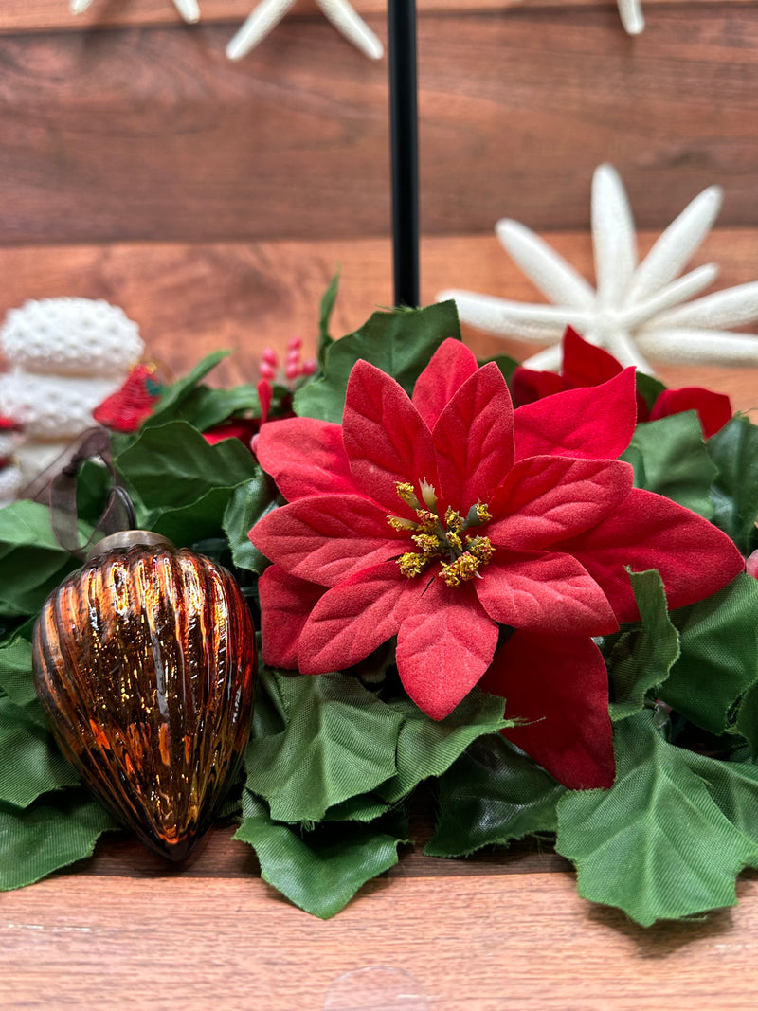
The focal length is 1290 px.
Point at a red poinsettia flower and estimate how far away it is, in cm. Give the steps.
Position in the image: (473, 546)
Edges: (262, 465), (720, 586)
Apparent size = sqrt((720 - 262)^2 + (586 - 465)^2) = 474 px
Physical size: about 12.5 cm
Depth = focal length * physical size / apparent size = 1290 * 12.5 / 474 = 34.0 cm
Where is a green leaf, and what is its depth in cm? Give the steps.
Position in the image: (319, 857)
Edges: (235, 836), (396, 862)
Apparent size = sqrt((396 - 235)^2 + (862 - 836)^2) = 163 px
Physical size: about 4.2 cm
Depth = focal length * physical size / apparent size = 1290 * 4.2 / 163 = 33.2 cm
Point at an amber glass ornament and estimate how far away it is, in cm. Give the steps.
Position in the image: (150, 682)
Edges: (129, 531), (174, 858)
Apparent size = sqrt((174 - 129)^2 + (858 - 531)^2) = 330 px
Physical size: about 8.6 cm
Depth = focal length * physical size / apparent size = 1290 * 8.6 / 330 = 33.6 cm
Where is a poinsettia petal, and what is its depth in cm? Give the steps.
Position in the image: (656, 549)
Edges: (561, 545), (743, 559)
Apparent size = sqrt((743 - 561)^2 + (559 - 545)^2) = 183 px
Physical size: about 4.8 cm
Depth = focal length * physical size / apparent size = 1290 * 4.8 / 183 = 33.8 cm
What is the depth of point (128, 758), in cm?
33.0
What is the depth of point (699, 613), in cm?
34.4
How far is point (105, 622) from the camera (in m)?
0.335
